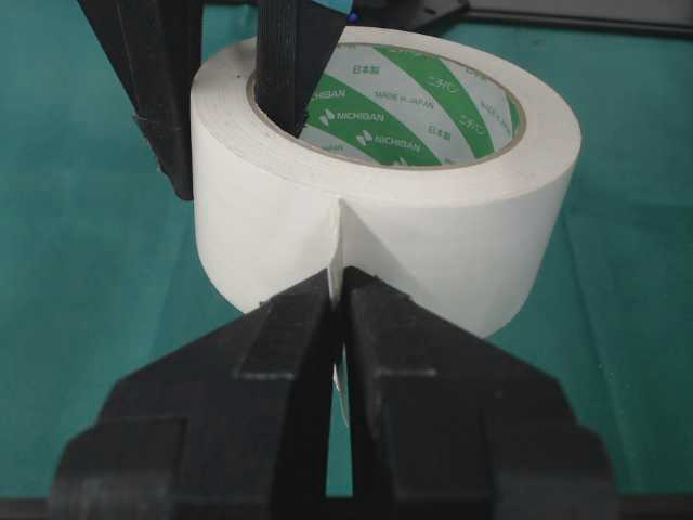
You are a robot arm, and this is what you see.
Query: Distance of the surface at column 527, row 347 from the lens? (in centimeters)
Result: 38 cm.
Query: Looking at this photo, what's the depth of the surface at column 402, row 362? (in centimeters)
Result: 10 cm.
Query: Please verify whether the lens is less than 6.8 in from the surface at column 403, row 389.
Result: Yes.
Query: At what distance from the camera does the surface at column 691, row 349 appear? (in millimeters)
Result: 390 mm.
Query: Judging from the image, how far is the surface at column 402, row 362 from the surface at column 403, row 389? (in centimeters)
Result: 1 cm.
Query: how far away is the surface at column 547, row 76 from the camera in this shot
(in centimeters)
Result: 58 cm.
